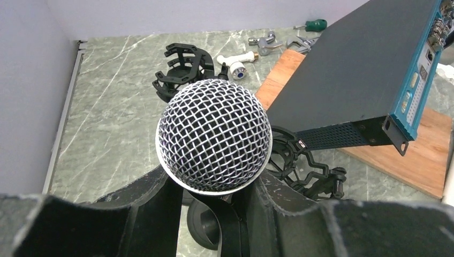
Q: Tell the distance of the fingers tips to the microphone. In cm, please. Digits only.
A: 5.7
